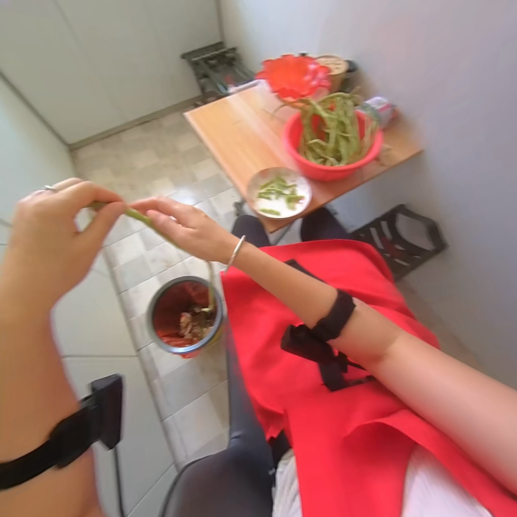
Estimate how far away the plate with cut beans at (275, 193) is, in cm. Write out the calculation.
Opposite edges: (246, 193), (312, 193)
Actual size ≈ 19.1 cm
Size in pixels = 312 - 246 = 66 px
Focal length ≈ 220 px
Distance from the camera = focal length · actual size / size in pixels = 220 · 19.1 / 66 = 63.7 cm
